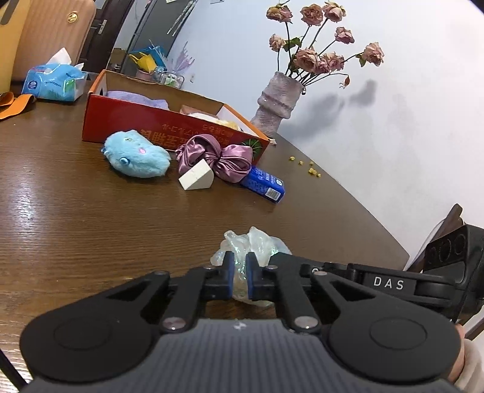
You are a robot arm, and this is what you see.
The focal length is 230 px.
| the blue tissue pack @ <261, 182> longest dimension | 69 millimetres |
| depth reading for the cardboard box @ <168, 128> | 314 millimetres |
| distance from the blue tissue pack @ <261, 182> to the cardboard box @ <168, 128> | 169 millimetres |
